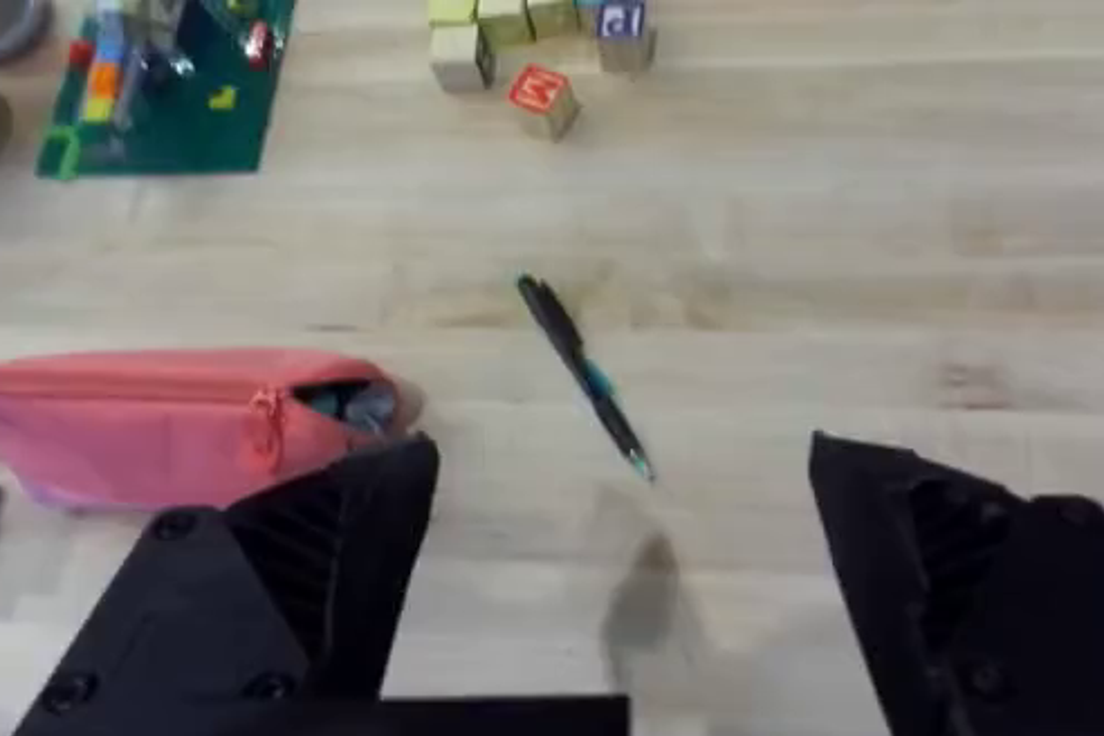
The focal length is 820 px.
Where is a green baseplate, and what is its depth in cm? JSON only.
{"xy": [187, 138], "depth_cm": 55.5}
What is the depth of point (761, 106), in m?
0.51
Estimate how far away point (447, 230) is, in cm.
51.1
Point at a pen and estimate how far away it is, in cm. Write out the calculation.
Pixel: (550, 315)
Opposite edges: (524, 274), (654, 479)
Size in the image = sqrt((654 - 524)**2 + (479 - 274)**2) = 243 px
Real size ~ 14.3 cm
Depth = focal length * real size / size in the image = 820 * 14.3 / 243 = 48.3 cm
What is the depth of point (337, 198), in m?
0.53
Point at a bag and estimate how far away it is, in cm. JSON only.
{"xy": [138, 427], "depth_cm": 40.6}
